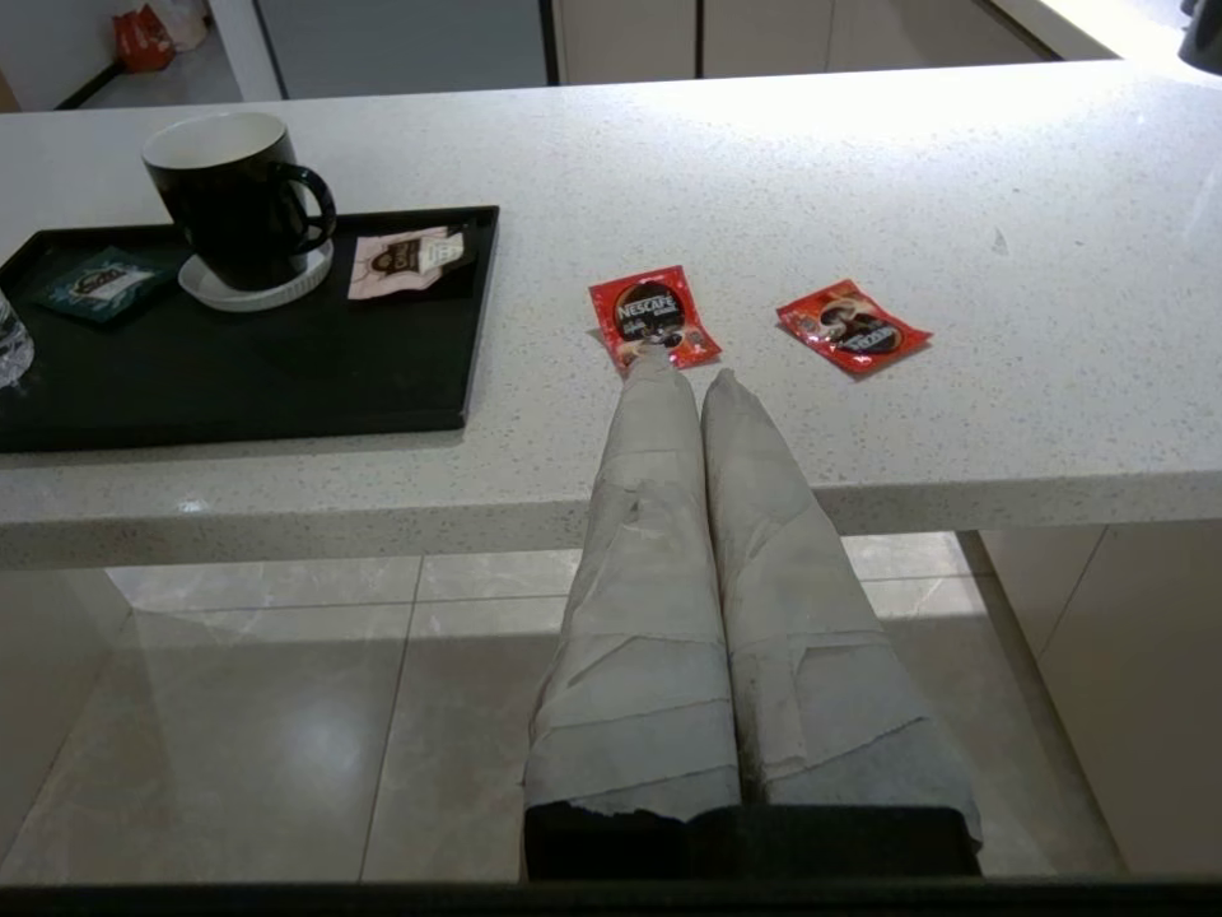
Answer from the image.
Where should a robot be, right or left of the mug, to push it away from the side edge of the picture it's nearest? left
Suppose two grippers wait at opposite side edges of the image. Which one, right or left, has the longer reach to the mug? right
